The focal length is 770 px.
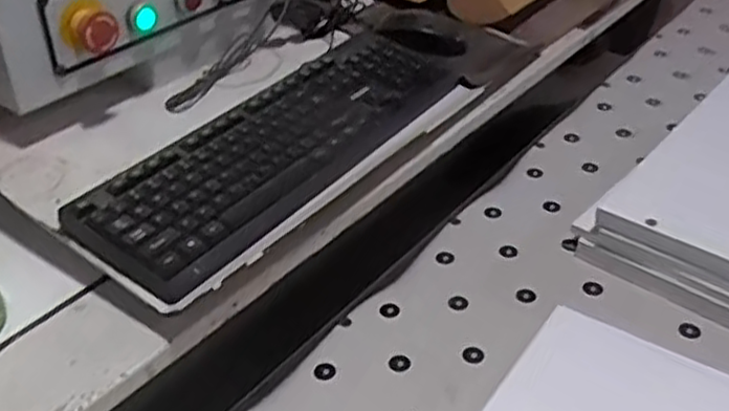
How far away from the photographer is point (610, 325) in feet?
2.407

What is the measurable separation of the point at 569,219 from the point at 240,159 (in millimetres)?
399

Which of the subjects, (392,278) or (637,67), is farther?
(637,67)

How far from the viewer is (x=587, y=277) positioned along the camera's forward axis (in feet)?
2.625

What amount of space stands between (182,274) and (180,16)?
31.0cm

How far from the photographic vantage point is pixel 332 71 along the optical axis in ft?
2.679

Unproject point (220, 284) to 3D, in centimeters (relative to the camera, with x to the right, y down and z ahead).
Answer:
(-11.3, 6.2, 59.9)

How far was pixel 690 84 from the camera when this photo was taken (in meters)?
1.074

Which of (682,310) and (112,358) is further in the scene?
(682,310)

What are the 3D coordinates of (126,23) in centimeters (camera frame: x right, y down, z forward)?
(-22.5, -17.2, 72.4)

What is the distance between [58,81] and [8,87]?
0.151ft

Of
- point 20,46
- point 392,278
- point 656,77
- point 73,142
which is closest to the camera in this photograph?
point 20,46

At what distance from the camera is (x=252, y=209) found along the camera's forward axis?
0.649 m

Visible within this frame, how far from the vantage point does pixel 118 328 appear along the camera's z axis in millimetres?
604

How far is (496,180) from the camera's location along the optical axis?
0.927 meters

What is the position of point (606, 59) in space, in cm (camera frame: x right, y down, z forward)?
(48.9, -29.5, 154.6)

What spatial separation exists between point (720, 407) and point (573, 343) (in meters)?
0.132

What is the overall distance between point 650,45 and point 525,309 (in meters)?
0.545

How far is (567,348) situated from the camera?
713 millimetres

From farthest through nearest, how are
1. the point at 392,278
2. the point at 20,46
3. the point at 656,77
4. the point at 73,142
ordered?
the point at 656,77, the point at 392,278, the point at 73,142, the point at 20,46

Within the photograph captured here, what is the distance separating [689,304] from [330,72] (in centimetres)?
43.2

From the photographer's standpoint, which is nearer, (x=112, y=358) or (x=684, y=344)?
(x=112, y=358)

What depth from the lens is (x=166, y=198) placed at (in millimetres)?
645
